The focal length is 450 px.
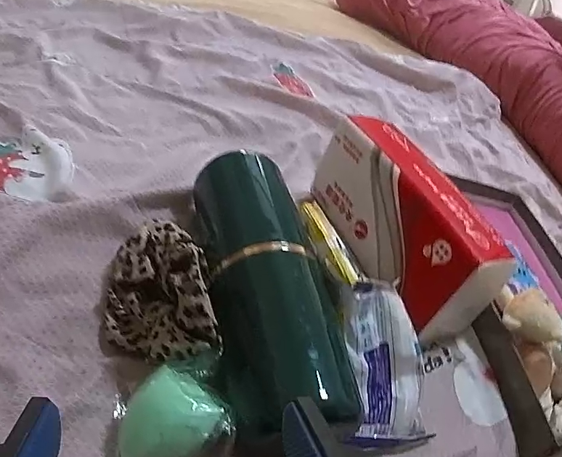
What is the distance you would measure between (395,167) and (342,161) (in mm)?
55

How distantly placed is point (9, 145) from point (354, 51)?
25.53 inches

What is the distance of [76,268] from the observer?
24.5 cm

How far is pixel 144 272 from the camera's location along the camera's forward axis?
0.24 metres

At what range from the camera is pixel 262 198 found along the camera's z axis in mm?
274

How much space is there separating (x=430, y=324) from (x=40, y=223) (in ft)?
0.89

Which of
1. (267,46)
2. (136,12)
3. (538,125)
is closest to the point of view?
(136,12)

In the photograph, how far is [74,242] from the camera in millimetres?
253

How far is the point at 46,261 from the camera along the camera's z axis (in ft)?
0.78

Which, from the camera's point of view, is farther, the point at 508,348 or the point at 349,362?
the point at 508,348

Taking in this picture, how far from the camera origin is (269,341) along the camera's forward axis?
0.669 feet

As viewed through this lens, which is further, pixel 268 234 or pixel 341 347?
pixel 268 234

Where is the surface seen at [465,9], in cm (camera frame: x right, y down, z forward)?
(54.2, -61.0, 106.5)

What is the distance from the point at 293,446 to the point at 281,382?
85mm

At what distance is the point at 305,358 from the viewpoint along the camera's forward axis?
199 millimetres

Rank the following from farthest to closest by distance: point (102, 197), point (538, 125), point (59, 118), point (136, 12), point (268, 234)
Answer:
point (538, 125) > point (136, 12) > point (59, 118) > point (102, 197) > point (268, 234)

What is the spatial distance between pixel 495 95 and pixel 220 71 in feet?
2.62

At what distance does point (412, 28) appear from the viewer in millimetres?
1101

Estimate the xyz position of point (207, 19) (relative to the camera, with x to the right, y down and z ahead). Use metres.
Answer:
(-0.097, -0.328, 0.635)

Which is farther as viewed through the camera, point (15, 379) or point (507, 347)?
point (507, 347)

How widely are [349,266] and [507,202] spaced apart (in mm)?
414

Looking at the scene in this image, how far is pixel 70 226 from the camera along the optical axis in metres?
0.25

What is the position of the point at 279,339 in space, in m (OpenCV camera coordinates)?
(0.000, 0.051, 0.204)
